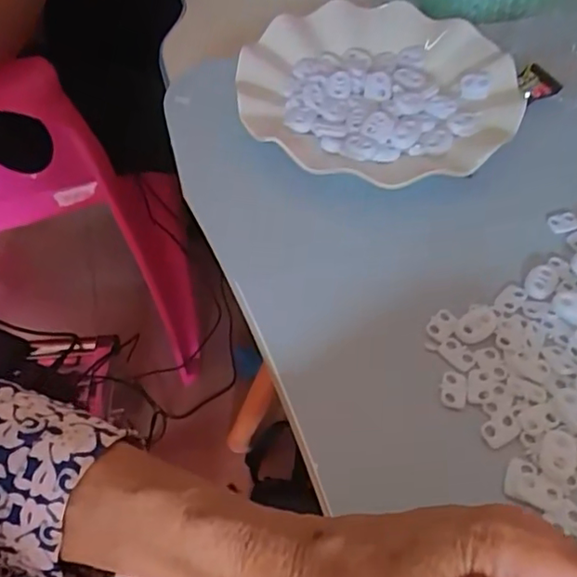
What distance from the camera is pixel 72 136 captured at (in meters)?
0.72

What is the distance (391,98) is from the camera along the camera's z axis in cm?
38.4

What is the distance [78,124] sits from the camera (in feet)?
2.35

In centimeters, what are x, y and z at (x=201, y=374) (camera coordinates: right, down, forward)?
(-15.5, 15.3, 107.0)

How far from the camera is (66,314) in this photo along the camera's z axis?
1.42 m

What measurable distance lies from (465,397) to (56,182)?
0.68m

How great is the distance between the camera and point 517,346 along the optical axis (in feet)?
0.97

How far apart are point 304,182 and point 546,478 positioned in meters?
0.25

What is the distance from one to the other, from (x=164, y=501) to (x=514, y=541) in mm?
126

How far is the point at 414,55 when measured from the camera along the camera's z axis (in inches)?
16.57

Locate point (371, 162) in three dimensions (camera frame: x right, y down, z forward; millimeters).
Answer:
(49, -74, 352)

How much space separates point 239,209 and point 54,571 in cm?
31.4

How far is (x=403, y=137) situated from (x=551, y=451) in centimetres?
19.5

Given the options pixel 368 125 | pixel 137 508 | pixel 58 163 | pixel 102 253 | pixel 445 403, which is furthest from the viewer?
pixel 102 253

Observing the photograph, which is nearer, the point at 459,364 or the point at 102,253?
the point at 459,364

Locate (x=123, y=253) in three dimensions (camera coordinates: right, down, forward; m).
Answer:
(-0.347, -0.074, 1.264)

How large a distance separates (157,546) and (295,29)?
13.88 inches

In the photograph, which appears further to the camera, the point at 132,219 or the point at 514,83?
the point at 132,219

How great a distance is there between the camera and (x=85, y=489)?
0.24 metres

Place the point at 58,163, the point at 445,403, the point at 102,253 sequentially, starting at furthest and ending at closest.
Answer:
the point at 102,253 → the point at 58,163 → the point at 445,403

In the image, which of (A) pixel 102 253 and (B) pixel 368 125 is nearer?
(B) pixel 368 125

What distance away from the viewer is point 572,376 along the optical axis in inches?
11.18

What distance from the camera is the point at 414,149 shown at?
0.36 metres
